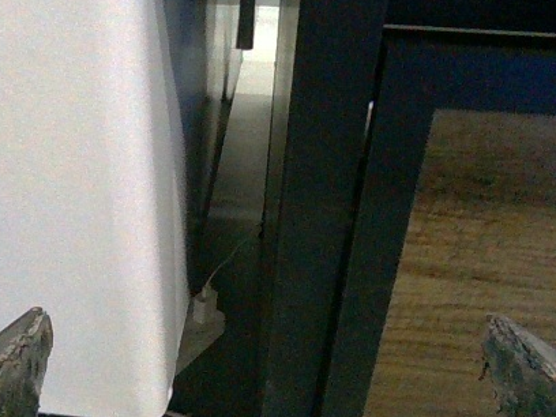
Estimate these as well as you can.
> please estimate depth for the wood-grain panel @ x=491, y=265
33.2 centimetres
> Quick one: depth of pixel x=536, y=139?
28.4 centimetres
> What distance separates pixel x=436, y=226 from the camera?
31.4 centimetres
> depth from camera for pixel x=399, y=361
37.6 centimetres
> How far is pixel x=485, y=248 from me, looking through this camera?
32.5 centimetres
